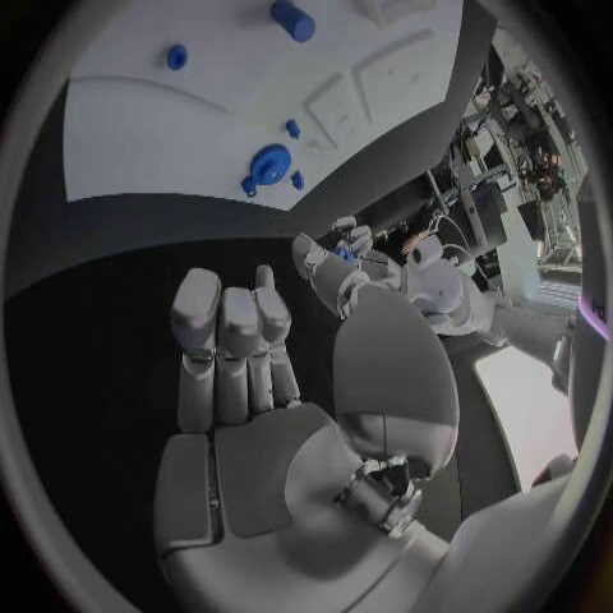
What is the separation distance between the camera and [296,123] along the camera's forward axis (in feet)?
0.55

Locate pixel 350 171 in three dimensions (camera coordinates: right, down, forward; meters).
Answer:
(0.116, -0.250, 0.349)

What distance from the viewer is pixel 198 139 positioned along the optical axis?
12.4 cm

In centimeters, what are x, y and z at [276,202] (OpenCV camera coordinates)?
(-5.1, -17.0, 33.0)

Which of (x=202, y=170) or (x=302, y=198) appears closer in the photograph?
(x=202, y=170)

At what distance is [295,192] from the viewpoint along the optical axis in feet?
1.07

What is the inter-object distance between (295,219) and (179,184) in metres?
0.36

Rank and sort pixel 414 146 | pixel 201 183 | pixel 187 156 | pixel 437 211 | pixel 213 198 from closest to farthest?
pixel 187 156, pixel 201 183, pixel 213 198, pixel 414 146, pixel 437 211

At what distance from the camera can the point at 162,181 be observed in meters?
0.14

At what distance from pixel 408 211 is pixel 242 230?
1.51 meters

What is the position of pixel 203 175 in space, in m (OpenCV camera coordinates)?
(-0.121, -0.129, 0.171)

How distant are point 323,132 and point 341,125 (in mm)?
27

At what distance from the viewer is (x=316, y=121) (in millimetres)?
175

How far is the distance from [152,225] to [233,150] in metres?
0.15

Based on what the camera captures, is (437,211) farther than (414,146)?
Yes

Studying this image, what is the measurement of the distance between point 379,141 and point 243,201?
28.2cm

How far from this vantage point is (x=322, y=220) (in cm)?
60.1

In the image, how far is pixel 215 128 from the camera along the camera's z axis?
0.12 m

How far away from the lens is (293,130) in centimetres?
16.2

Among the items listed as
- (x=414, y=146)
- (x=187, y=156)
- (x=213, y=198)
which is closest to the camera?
(x=187, y=156)

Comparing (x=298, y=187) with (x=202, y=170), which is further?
(x=298, y=187)

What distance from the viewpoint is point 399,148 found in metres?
0.30

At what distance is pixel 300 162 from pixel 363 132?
0.371 ft
